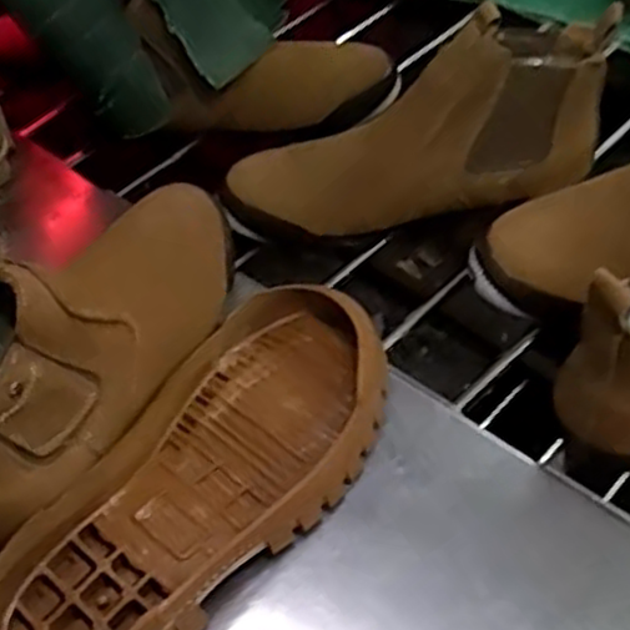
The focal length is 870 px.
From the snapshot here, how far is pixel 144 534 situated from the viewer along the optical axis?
0.47m

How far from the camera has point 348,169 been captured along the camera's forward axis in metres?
0.65

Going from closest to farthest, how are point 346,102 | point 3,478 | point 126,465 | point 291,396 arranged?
point 3,478, point 126,465, point 291,396, point 346,102

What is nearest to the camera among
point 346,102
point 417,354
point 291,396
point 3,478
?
point 3,478

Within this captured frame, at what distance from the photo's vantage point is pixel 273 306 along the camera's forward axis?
56.6cm

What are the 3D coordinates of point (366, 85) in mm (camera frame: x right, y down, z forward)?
(43, -195, 753)

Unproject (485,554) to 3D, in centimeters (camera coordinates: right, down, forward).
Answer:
(9.2, 13.0, 47.8)

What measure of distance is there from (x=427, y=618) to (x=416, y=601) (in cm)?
1.0

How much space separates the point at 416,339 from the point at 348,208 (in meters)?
0.29

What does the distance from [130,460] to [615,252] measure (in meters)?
0.35

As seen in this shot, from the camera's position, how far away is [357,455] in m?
0.51

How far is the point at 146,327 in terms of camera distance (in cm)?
52.4

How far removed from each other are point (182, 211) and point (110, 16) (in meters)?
0.21

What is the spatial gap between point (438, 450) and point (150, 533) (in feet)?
0.58

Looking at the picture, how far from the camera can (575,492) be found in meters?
0.50

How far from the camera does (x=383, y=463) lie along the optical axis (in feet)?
1.70

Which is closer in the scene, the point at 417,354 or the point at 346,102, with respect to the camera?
the point at 346,102

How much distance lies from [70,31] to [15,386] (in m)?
0.36

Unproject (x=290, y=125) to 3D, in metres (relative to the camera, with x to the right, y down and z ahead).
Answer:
(-0.022, -0.162, 0.753)

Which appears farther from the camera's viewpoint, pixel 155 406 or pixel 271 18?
pixel 271 18

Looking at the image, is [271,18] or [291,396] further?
[271,18]

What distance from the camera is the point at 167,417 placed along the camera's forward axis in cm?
51.7

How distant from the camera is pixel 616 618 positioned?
1.474ft
